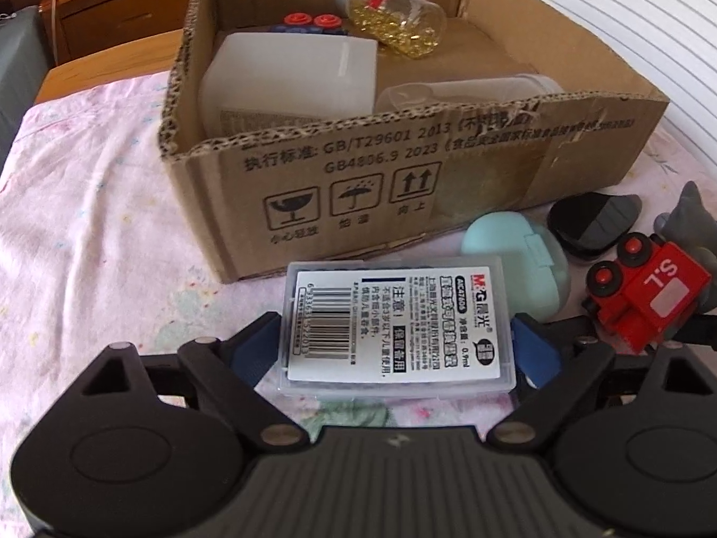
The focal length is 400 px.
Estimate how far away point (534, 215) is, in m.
0.210
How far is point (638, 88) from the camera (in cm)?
19.8
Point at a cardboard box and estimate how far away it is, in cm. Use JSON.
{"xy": [268, 199], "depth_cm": 12.8}
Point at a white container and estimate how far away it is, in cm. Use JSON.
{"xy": [522, 86], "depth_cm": 18.0}
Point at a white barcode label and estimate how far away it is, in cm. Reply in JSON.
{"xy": [412, 324], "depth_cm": 13.7}
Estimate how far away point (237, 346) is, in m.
0.104
